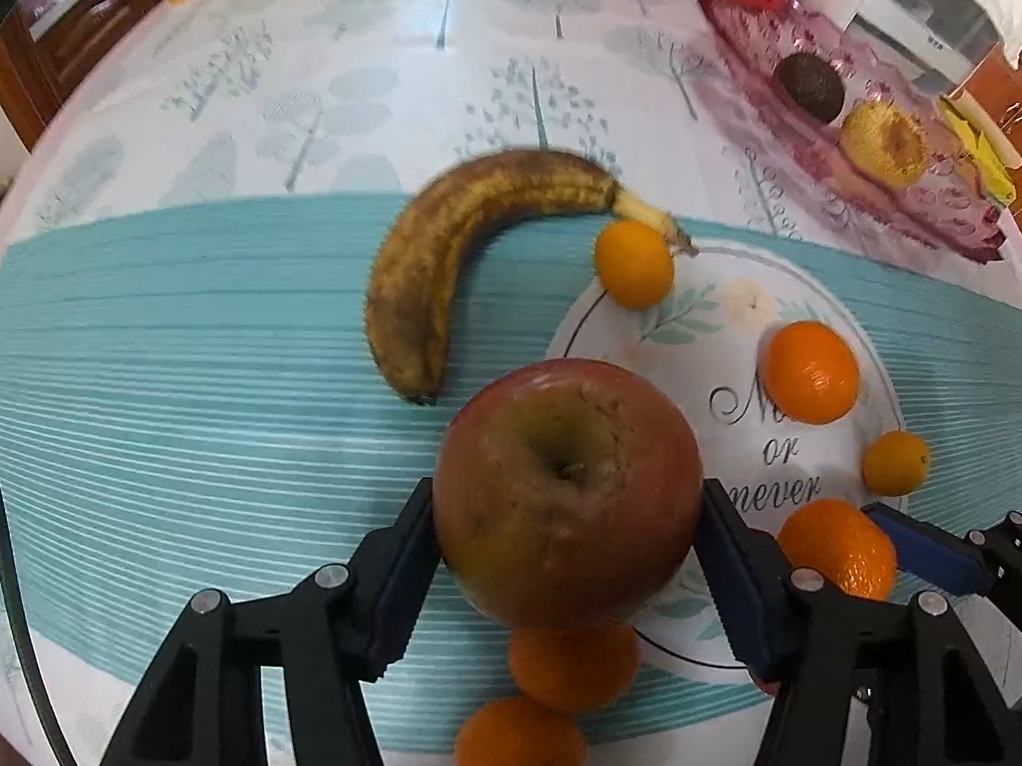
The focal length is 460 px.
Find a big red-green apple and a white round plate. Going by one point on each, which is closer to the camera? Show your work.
Big red-green apple: pixel (567, 479), depth ≈ 8.6 cm
White round plate: pixel (697, 344), depth ≈ 19.2 cm
Compare the depths: 8.6 < 19.2
Closer: big red-green apple
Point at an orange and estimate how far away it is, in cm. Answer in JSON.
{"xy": [829, 536], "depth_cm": 11.2}
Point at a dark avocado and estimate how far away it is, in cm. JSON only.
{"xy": [809, 78], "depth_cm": 23.8}
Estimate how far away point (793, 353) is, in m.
0.168
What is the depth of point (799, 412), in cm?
17.0
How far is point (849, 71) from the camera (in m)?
0.284
